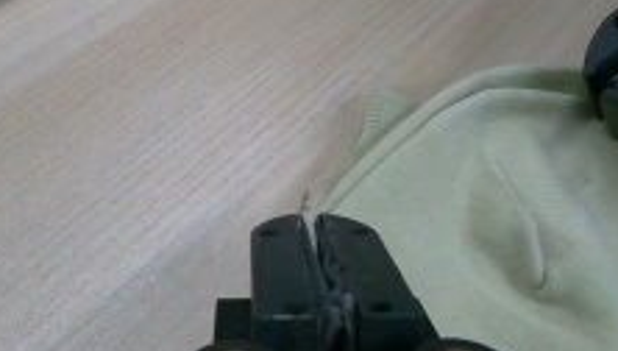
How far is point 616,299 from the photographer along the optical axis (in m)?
0.119

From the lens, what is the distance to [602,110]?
13.3cm

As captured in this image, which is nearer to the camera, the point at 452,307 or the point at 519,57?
the point at 452,307

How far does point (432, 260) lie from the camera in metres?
0.114

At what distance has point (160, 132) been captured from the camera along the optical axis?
0.134 metres

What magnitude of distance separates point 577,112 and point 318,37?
0.065 meters

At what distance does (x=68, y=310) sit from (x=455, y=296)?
72 millimetres

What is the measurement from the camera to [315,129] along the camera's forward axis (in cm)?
14.5

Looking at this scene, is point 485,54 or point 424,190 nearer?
point 424,190

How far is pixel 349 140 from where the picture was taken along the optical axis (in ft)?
0.480

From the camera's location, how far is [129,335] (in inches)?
4.29

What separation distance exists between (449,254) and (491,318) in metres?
0.014

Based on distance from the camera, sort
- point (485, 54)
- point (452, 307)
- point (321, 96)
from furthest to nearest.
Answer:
point (485, 54) → point (321, 96) → point (452, 307)

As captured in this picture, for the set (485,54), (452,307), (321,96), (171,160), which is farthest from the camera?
(485,54)

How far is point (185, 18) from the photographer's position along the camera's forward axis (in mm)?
153

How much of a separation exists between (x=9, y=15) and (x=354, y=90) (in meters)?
0.085

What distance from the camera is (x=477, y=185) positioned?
12.6cm

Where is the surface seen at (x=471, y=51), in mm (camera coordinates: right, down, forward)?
(44, -34, 173)

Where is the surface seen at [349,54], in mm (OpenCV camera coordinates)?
(10, -31, 161)

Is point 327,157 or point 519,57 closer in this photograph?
point 327,157

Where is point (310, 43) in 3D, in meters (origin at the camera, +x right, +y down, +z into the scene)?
(0.000, -0.034, 0.159)

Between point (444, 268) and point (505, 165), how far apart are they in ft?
0.099

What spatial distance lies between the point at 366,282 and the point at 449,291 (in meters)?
0.039
